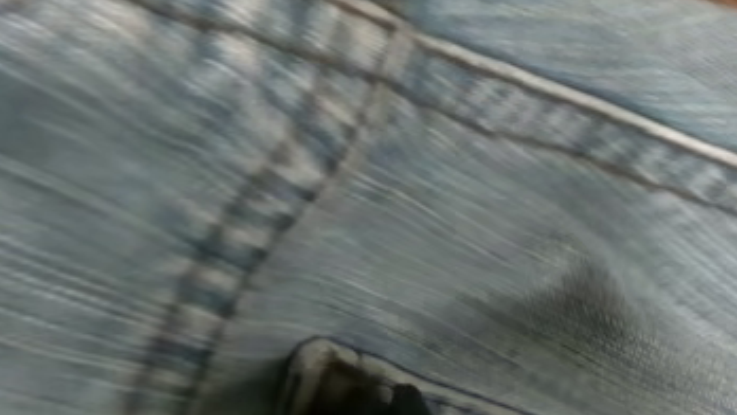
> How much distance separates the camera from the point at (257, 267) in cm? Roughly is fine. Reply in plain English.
Roughly 10 centimetres from the viewpoint.
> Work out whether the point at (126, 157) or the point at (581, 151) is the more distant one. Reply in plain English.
The point at (581, 151) is further.
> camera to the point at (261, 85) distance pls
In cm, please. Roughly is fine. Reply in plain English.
10 centimetres.
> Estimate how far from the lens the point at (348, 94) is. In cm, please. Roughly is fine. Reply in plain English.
Its depth is about 10 centimetres.
